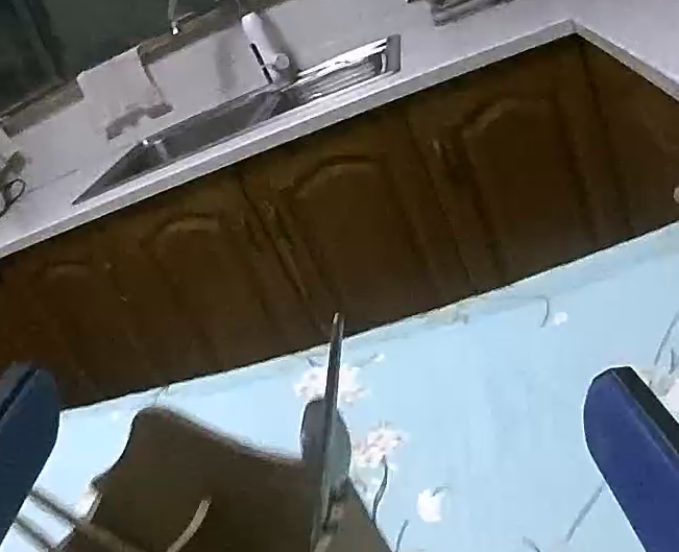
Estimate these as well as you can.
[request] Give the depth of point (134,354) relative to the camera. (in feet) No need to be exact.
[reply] 5
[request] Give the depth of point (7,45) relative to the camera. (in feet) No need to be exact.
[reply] 6
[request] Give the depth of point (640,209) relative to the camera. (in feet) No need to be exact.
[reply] 4
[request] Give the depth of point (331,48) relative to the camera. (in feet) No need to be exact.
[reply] 5
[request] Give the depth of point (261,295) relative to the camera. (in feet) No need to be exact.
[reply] 5
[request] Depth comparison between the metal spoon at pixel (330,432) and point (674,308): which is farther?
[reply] point (674,308)
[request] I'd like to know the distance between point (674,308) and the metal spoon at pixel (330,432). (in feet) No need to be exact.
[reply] 1
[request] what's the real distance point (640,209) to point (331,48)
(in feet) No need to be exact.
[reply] 3
